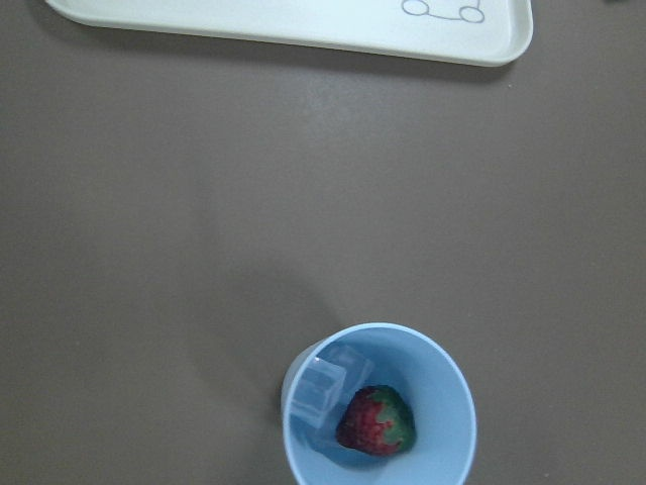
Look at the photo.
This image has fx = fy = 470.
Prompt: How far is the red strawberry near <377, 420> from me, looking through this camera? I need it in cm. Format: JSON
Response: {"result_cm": 22.4}

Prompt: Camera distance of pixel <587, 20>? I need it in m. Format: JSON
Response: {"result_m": 0.343}

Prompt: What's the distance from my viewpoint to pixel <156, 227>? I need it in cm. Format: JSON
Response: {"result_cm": 25.3}

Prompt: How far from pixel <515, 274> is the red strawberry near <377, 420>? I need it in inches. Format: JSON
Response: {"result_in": 5.3}

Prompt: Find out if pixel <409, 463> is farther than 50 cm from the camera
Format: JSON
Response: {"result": false}

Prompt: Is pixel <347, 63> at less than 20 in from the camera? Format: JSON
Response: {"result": true}

